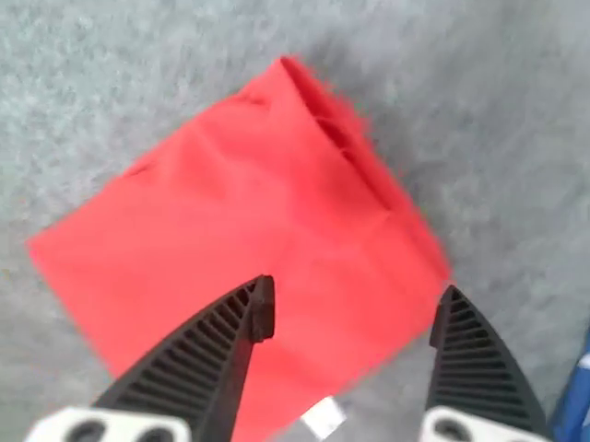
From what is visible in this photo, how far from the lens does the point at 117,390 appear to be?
8.1 centimetres

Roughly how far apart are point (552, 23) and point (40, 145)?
264mm

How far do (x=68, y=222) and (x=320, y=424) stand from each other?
6.61 inches

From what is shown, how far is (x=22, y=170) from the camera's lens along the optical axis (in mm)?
215

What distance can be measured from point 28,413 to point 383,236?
0.214 m

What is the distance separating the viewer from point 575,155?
0.683 feet

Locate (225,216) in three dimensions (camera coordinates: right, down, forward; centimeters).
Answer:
(-3.9, -0.2, 20.7)

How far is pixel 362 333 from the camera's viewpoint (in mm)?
209

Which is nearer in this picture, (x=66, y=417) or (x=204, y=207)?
(x=66, y=417)

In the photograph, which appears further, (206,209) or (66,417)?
(206,209)

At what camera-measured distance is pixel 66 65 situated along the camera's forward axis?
0.690ft

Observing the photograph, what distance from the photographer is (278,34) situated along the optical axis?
0.207m

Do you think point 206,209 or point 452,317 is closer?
point 452,317

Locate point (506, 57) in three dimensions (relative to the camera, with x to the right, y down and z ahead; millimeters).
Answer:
(100, -81, 205)

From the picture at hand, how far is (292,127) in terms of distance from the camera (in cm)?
19.7

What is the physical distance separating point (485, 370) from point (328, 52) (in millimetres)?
167

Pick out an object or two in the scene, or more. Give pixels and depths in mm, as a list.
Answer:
- red shirt [248, 230]: 207 mm
- small white tag [321, 420]: 222 mm

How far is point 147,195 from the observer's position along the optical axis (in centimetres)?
20.8
